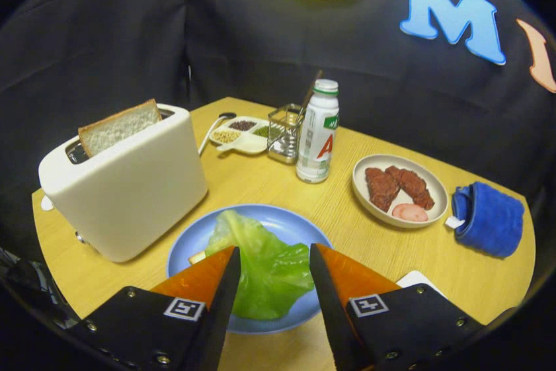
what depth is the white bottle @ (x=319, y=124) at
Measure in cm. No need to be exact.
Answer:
32 cm
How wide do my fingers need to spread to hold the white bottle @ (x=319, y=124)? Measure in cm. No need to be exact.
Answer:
5 cm
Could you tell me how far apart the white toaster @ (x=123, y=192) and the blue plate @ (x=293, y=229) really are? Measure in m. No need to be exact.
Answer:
0.22 m
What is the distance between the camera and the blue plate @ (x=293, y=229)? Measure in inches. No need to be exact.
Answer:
11 in
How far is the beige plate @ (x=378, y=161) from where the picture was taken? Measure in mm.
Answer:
424 mm
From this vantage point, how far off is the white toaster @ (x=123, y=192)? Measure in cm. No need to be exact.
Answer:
18 cm
